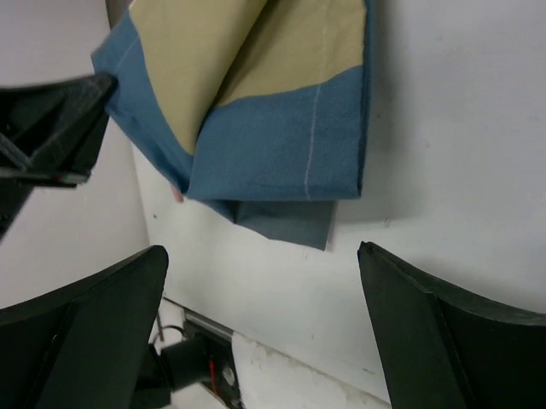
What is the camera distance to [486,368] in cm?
6.0

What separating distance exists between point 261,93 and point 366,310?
0.146 meters

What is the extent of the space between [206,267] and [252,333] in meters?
0.126

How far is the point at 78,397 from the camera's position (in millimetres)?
83

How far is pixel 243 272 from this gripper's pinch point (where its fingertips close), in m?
0.216

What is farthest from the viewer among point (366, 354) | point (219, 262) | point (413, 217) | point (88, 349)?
point (219, 262)

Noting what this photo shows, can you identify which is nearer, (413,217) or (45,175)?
(413,217)

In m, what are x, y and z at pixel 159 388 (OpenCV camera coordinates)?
(-0.144, 0.228, 0.417)

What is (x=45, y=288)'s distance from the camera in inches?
25.58

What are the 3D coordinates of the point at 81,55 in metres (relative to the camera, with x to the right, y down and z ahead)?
(-0.410, -0.321, 0.708)

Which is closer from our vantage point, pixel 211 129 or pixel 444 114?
pixel 444 114

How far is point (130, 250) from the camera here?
73.1 cm

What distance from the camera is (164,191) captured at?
0.565 m

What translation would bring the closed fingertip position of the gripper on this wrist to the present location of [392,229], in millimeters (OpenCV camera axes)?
(70, -7, 38)

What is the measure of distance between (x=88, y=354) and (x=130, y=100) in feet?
0.603

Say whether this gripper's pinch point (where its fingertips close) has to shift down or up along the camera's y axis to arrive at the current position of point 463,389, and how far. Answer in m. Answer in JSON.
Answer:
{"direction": "down", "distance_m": 0.018}

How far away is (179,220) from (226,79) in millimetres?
360

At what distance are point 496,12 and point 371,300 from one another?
0.122 m

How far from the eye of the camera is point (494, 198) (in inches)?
5.52

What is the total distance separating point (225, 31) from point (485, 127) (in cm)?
13.1

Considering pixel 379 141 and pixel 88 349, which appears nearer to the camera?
pixel 88 349

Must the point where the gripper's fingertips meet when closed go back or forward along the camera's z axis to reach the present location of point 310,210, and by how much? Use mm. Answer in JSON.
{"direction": "forward", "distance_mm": 80}

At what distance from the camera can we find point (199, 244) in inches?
18.18

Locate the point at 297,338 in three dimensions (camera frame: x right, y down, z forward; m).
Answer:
(0.019, 0.113, 0.289)

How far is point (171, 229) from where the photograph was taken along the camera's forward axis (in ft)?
1.861

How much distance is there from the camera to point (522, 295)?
137 mm

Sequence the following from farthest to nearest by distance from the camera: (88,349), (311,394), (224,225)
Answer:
(224,225), (311,394), (88,349)
